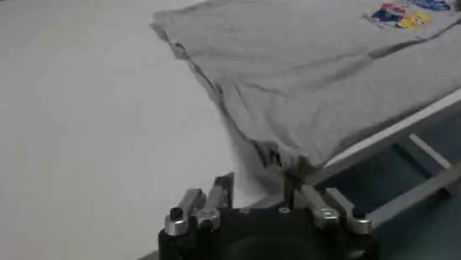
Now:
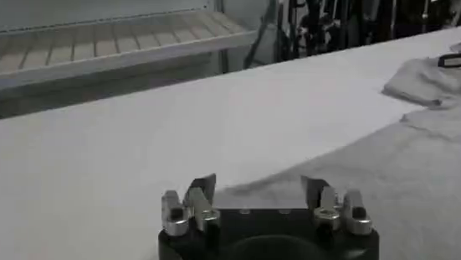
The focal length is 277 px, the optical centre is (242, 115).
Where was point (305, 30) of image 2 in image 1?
out of view
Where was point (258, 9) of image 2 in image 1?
out of view
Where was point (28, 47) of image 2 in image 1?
out of view
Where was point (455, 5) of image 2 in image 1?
out of view
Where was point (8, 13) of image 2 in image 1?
out of view
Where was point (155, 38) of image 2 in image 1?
out of view
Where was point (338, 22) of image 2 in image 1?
out of view
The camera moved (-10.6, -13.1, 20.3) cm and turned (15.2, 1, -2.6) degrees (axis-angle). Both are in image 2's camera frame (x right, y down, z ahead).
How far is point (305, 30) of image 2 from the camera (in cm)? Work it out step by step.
Match in image 1: out of view, so can't triangulate
Depth ≈ 106.3 cm
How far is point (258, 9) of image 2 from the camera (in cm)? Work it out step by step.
Match in image 1: out of view, so can't triangulate
Depth ≈ 124.9 cm
